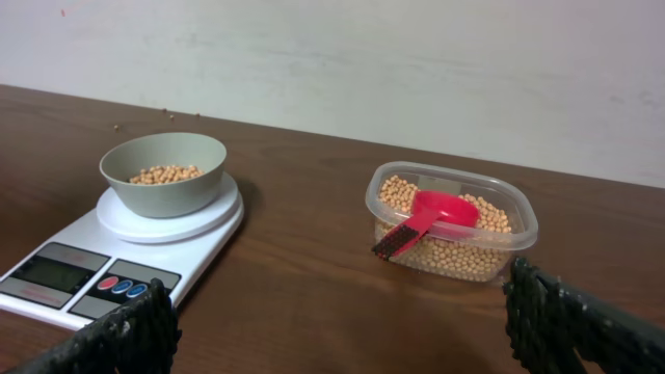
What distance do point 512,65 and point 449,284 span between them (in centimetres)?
36.9

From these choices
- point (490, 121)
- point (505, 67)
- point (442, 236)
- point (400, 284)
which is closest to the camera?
point (442, 236)

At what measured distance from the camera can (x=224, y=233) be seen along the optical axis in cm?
34.5

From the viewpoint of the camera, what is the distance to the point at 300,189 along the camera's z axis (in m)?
0.469

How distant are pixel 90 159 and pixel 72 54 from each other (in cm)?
33.9

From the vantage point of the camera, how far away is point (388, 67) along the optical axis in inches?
21.83

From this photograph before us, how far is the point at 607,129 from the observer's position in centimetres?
52.4

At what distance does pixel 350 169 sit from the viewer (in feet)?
1.732

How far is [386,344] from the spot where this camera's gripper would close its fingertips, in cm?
20.9

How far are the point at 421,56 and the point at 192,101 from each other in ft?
1.448

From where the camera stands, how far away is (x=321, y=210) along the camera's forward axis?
0.431m

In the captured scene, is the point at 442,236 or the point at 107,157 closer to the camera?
the point at 442,236

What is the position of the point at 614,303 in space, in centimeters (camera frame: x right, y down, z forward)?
(28.0, 11.6, 32.8)

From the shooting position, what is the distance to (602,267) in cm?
37.4

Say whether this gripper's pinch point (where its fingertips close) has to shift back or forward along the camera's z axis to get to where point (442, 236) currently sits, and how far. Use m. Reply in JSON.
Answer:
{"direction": "forward", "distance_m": 0.200}

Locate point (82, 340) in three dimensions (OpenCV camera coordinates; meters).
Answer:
(-0.051, 0.032, 0.068)

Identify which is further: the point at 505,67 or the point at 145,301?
the point at 505,67

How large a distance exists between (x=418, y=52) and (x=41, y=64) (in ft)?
2.555

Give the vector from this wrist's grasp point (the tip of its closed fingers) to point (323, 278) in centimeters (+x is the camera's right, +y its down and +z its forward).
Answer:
(-0.5, 5.7, 23.6)

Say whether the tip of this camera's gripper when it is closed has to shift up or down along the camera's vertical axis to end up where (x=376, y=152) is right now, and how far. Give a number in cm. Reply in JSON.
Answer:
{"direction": "up", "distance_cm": 9.3}

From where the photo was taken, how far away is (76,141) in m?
0.545

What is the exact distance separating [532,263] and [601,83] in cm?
32.4

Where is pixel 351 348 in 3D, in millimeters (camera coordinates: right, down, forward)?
(18, 131, 270)

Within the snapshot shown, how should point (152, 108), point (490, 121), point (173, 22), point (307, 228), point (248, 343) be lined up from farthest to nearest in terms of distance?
1. point (152, 108)
2. point (173, 22)
3. point (490, 121)
4. point (307, 228)
5. point (248, 343)

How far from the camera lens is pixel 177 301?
27.8 cm

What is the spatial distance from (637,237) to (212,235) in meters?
0.520

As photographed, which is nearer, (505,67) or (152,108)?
(505,67)
